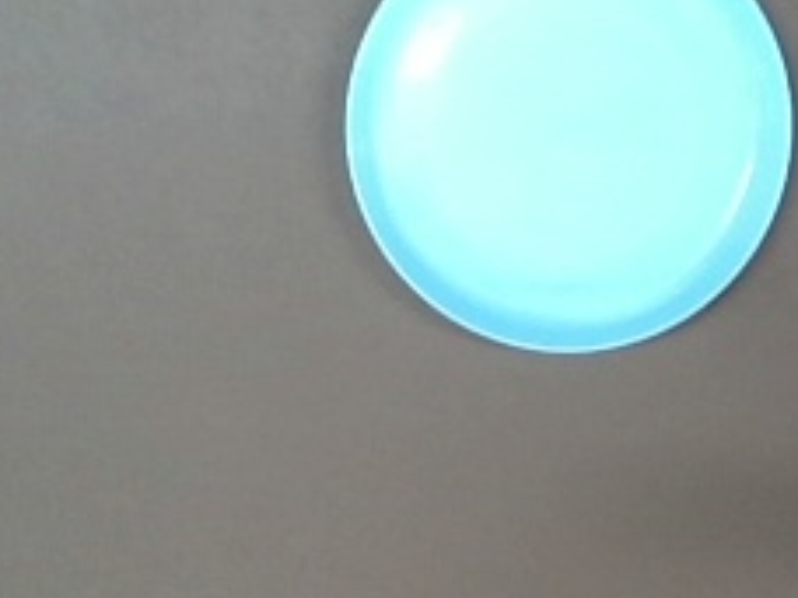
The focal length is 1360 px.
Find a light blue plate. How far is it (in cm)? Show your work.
Location: (568, 96)
Opposite edges: (348, 127), (789, 127)
Apparent size = 789 − 348 = 441 px
Actual size ≈ 18.4 cm
Depth = focal length × actual size ÷ apparent size = 1360 × 18.4 ÷ 441 = 56.7 cm
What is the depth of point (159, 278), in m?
0.593
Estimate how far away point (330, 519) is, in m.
0.616
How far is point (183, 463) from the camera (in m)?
0.610
